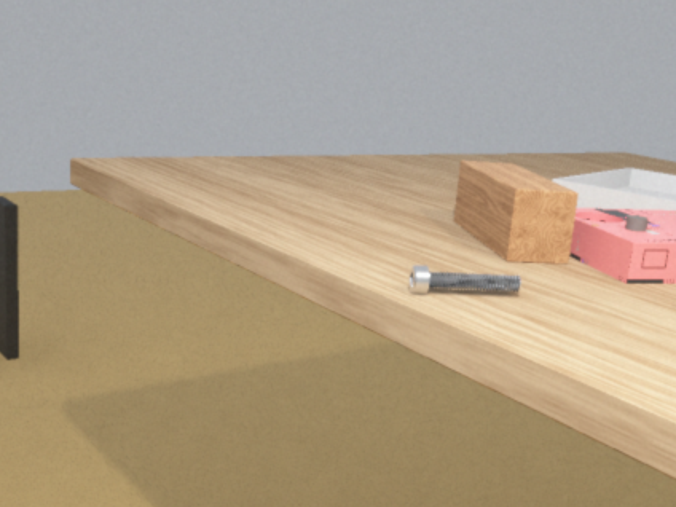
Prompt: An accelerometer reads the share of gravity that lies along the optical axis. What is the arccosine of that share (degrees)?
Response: Around 76 degrees.

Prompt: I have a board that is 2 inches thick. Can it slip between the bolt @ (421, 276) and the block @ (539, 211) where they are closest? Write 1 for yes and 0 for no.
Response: 1

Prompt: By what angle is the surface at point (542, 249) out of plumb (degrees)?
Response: Around 0 degrees.

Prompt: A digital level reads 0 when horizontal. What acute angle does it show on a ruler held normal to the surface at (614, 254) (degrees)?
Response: Around 0 degrees.

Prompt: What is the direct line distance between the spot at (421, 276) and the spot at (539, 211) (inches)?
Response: Around 6 inches.

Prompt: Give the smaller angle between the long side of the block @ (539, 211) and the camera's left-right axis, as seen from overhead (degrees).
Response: Around 81 degrees.

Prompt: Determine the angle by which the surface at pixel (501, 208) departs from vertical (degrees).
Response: Around 0 degrees.

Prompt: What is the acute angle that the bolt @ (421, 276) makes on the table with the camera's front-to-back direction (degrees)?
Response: Around 82 degrees.

